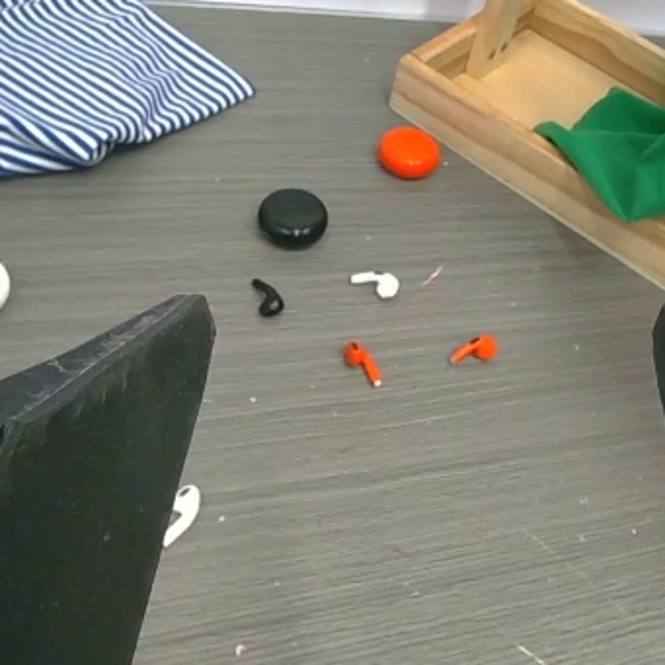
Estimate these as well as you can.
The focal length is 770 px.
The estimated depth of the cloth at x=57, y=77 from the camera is 56.2 centimeters.
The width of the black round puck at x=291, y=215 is 4.7 centimeters.
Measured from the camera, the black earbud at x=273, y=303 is 49.6 centimeters away.
